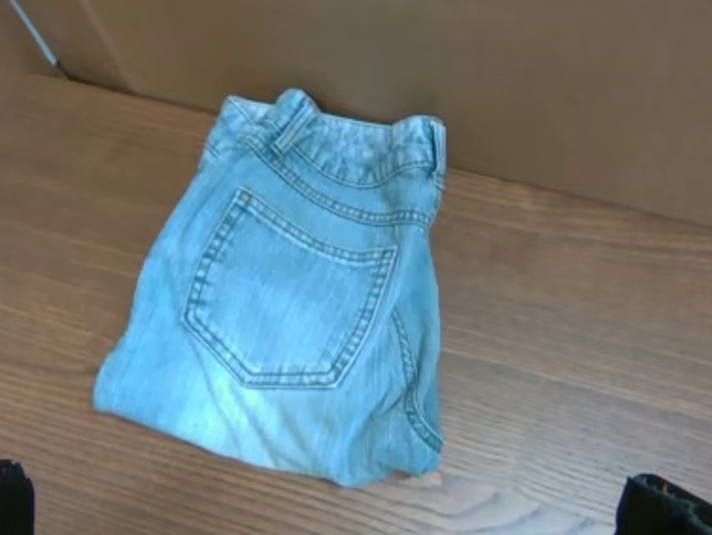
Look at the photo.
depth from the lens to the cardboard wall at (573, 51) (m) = 0.384
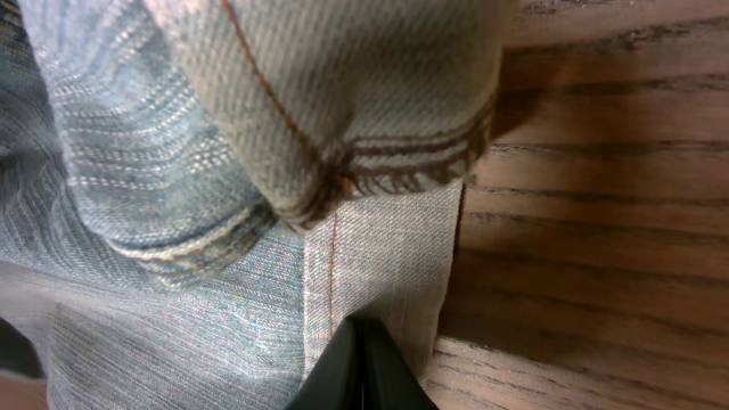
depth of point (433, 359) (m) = 0.101
